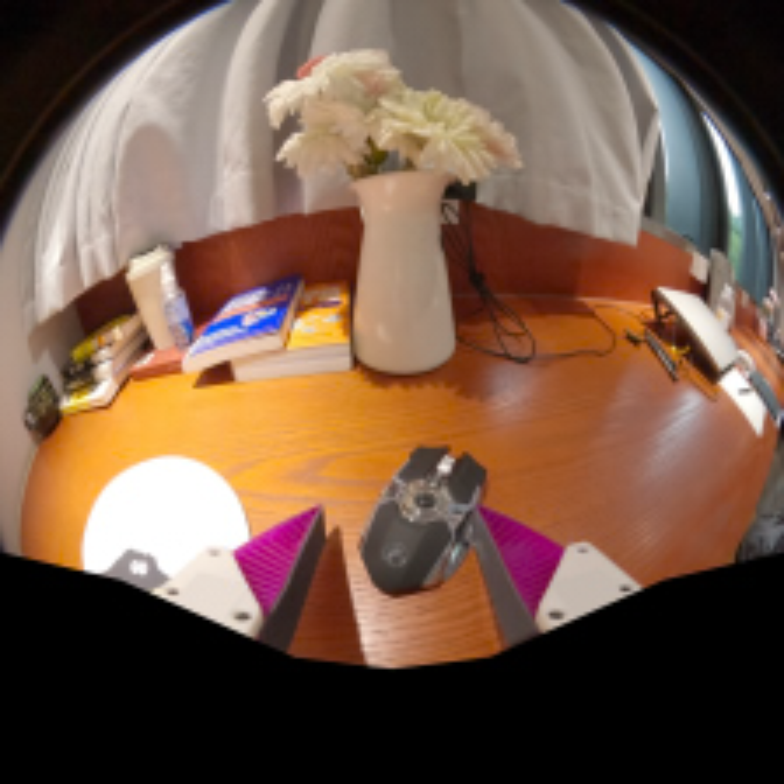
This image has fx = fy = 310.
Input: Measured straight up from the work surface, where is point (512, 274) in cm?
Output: 4.6 cm.
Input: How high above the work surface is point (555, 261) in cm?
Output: 7.8 cm.
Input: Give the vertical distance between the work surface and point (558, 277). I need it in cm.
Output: 4.4 cm.
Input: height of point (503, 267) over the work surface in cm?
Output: 5.8 cm.
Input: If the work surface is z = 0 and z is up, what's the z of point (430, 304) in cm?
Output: 7.9 cm.
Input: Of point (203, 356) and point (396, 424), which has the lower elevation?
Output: Point (396, 424).
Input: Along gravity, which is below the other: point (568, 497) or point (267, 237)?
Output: Point (568, 497).
